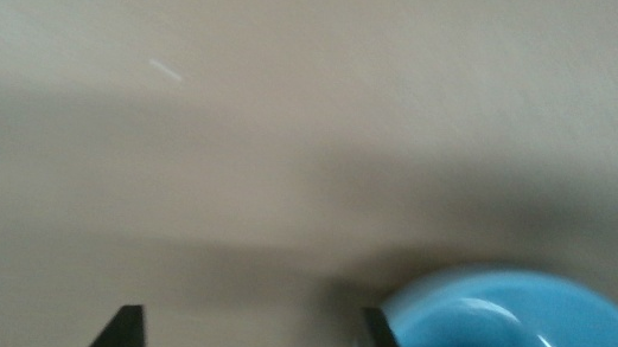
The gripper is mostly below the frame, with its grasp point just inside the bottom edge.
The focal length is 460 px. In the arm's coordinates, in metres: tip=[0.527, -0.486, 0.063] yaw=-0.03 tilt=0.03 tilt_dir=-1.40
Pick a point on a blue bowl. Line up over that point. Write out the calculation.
Blue bowl: pixel (533, 328)
Going straight down, the gripper lands at: (258, 278)
Offset right in the image: about 0.131 m
Offset up in the image: about -0.022 m
Image right, in the arm's axes = (cos(yaw), sin(yaw)) = (cos(-0.03), sin(-0.03)) = (1.000, -0.030)
Image up, in the arm's axes = (-sin(yaw), cos(yaw)) = (0.030, 1.000)
Move = offset right * image right + offset up * image up = 0.131 * (1.000, -0.030) + (-0.022) * (0.030, 1.000) = (0.130, -0.026) m
Goal = tip + move = (0.527, -0.486) + (0.130, -0.026) = (0.657, -0.512) m
Length of the move = sqrt(0.130^2 + (-0.026)^2) = 0.133 m
Lined up before the move (within 0.02 m)? 0.133 >= 0.02, so no
